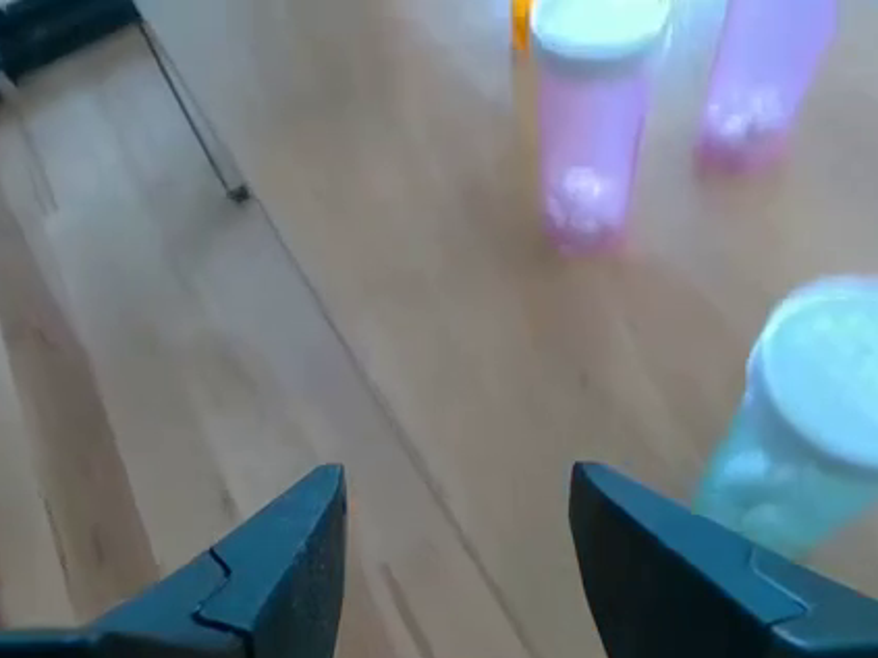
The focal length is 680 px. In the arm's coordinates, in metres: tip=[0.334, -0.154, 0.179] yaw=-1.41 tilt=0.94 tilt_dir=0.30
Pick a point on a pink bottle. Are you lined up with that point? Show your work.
Pink bottle: pixel (777, 32)
Spot straight below the gripper: (489, 564)
Offset right in the image ≈ 0.073 m
Offset up in the image ≈ 0.099 m
Image right, in the arm's axes = (cos(yaw), sin(yaw)) = (cos(-1.41), sin(-1.41)) = (0.160, -0.987)
Image up, in the arm's axes = (-sin(yaw), cos(yaw)) = (0.987, 0.160)
Move = offset right × image right + offset up × image up = 0.073 × (0.160, -0.987) + 0.099 × (0.987, 0.160) = (0.109, -0.056) m
Target = tip + move = (0.334, -0.154) + (0.109, -0.056) = (0.443, -0.210) m
Length of the move = √(0.109² + (-0.056)²) = 0.123 m
Lined up (within 0.02 m)? 0.123 ≥ 0.02, so no
